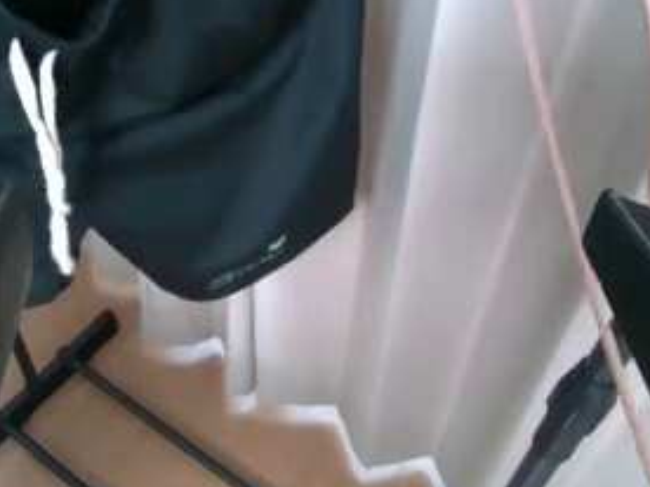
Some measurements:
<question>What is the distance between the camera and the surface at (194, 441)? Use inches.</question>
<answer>52.1 in</answer>
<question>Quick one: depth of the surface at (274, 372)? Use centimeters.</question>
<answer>127.2 cm</answer>
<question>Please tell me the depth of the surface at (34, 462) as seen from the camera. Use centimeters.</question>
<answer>126.6 cm</answer>
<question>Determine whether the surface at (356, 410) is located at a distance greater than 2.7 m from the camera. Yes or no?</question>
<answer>No</answer>
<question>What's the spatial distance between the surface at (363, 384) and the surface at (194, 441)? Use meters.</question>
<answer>0.361 m</answer>
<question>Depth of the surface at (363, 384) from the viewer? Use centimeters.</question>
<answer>115.7 cm</answer>
